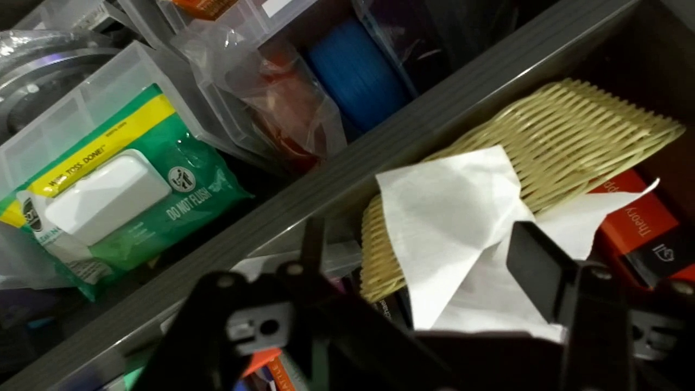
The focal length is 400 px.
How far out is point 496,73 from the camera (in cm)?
23.1

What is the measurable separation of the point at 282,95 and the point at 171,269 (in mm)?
200

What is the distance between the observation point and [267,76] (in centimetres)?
38.6

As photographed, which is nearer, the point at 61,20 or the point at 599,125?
the point at 599,125

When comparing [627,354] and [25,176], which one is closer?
[627,354]

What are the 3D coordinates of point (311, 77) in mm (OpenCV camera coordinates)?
(-37, -118, 398)

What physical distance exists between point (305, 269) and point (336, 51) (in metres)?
0.38

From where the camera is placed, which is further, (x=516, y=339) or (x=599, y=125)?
(x=599, y=125)

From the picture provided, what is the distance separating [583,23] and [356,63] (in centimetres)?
25.2

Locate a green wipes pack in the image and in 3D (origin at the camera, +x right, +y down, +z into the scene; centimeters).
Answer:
(108,196), at (-23.7, 0.1, 39.5)

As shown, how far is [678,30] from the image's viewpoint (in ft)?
0.70

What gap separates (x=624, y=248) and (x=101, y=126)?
0.47m

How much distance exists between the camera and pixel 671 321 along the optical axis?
10.9 cm

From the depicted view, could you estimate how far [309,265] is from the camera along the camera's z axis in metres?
0.12

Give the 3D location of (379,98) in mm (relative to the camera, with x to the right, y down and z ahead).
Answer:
(35, -106, 436)

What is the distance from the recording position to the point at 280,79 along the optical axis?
0.39 m

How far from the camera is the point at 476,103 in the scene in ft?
0.76

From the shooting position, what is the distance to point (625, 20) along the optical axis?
0.773 feet

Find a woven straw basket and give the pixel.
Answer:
(548, 136)
